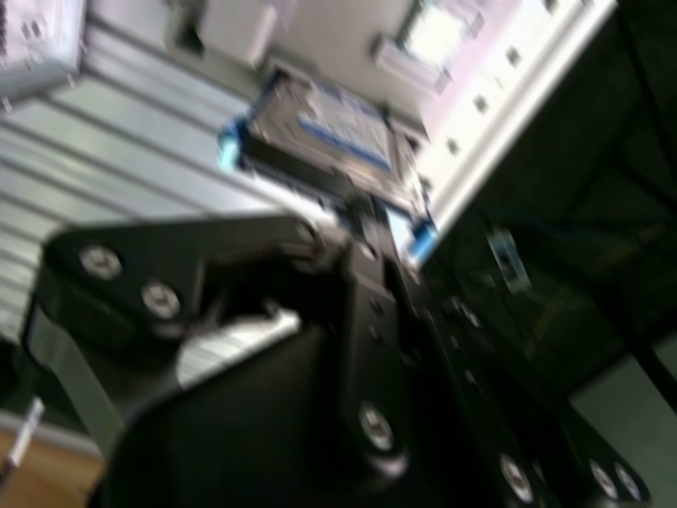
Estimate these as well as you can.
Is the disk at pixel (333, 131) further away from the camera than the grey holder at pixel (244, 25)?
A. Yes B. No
A

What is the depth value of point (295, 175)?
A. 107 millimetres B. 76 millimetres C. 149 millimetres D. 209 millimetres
D

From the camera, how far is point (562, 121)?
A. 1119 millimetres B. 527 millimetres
A

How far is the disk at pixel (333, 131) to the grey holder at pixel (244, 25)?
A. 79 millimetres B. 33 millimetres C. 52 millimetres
A

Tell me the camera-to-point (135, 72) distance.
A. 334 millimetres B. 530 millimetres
A

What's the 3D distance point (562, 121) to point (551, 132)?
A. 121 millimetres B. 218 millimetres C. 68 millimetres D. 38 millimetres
D

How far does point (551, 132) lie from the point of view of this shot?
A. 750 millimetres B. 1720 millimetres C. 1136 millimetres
C

